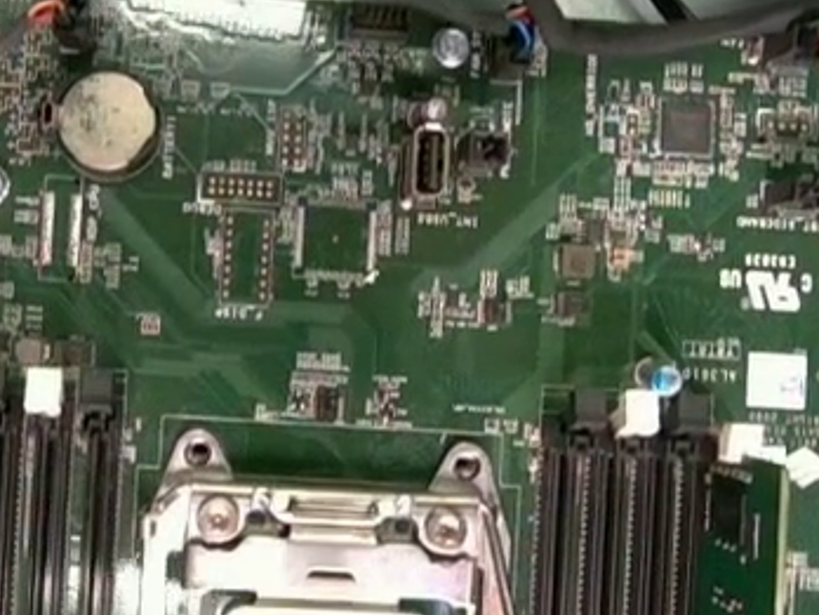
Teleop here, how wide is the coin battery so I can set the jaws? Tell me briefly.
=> The estimated width of the coin battery is 21 millimeters.
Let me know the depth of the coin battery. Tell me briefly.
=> The coin battery lies at roughly 188 millimeters from the camera.
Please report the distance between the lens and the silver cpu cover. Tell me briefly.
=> The estimated depth of the silver cpu cover from the camera is 187 millimeters.
